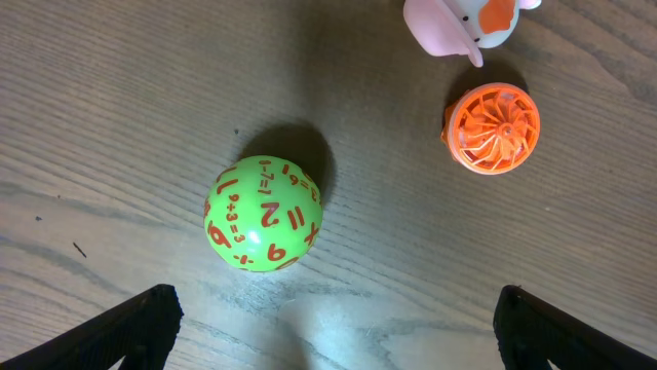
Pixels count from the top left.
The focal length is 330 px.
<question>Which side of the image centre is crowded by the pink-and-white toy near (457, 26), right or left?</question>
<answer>right</answer>
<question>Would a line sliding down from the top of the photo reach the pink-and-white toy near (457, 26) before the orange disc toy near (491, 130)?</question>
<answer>yes</answer>
